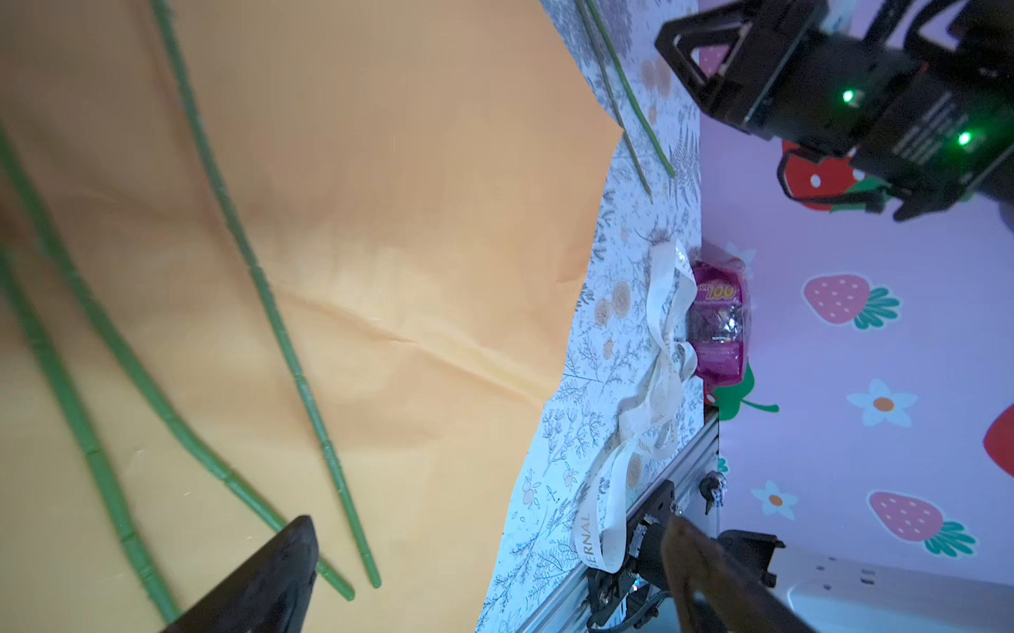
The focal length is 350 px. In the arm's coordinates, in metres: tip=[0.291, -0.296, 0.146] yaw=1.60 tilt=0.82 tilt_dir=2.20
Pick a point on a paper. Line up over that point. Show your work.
Paper: pixel (413, 135)
Spot straight below the gripper: (328, 424)
Error right in the picture ≈ 0.051 m
Error up in the picture ≈ 0.159 m
Picture right, in the arm's axes = (cos(yaw), sin(yaw)) = (cos(1.60), sin(1.60)) = (-0.029, 1.000)
Picture up, in the arm's axes = (-sin(yaw), cos(yaw)) = (-1.000, -0.029)
Move = error right × picture right + error up × picture up = 0.051 × (-0.029, 1.000) + 0.159 × (-1.000, -0.029) = (-0.160, 0.046) m
Goal = tip + move = (0.291, -0.296) + (-0.160, 0.046) = (0.131, -0.250) m
Length of the move = √((-0.160)² + 0.046²) = 0.166 m
Lined up to begin with (within 0.02 m)? 0.166 ≥ 0.02, so no
